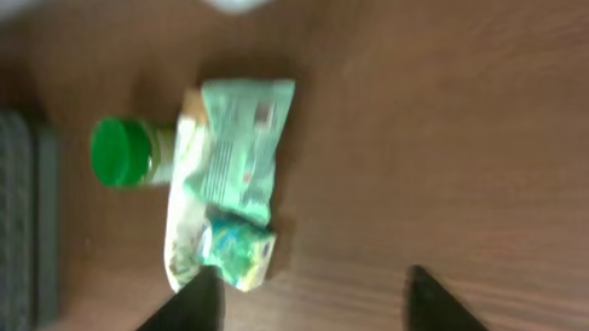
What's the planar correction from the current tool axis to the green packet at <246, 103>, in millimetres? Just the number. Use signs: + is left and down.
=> (54, 35)
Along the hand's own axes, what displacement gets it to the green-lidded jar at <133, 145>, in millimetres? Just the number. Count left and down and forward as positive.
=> (162, 79, 253)
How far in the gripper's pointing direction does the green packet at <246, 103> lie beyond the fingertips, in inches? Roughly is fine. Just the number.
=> 10
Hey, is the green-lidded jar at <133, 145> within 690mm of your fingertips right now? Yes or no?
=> Yes.
